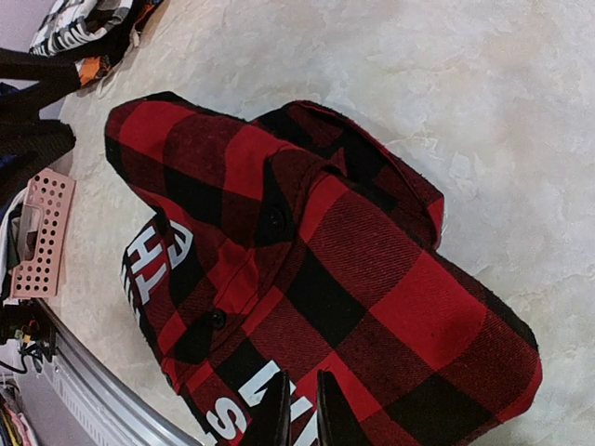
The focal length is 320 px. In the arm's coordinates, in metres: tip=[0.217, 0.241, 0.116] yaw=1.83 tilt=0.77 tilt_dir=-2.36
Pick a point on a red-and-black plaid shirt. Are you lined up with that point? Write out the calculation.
Red-and-black plaid shirt: pixel (285, 255)
Where the gripper would land if lowered straight down: (351, 354)
Offset right in the image ≈ -0.027 m
Offset up in the image ≈ 0.049 m
Image right, in the arm's axes = (cos(yaw), sin(yaw)) = (cos(1.83), sin(1.83)) = (-0.256, 0.967)
Image up, in the arm's axes = (-sin(yaw), cos(yaw)) = (-0.967, -0.256)
Move = offset right × image right + offset up × image up = -0.027 × (-0.256, 0.967) + 0.049 × (-0.967, -0.256) = (-0.040, -0.039) m
Target = tip + move = (0.217, 0.241) + (-0.040, -0.039) = (0.177, 0.202) m
Length of the move = √((-0.040)² + (-0.039)²) = 0.056 m
Lined up (within 0.02 m)? 0.056 ≥ 0.02, so no
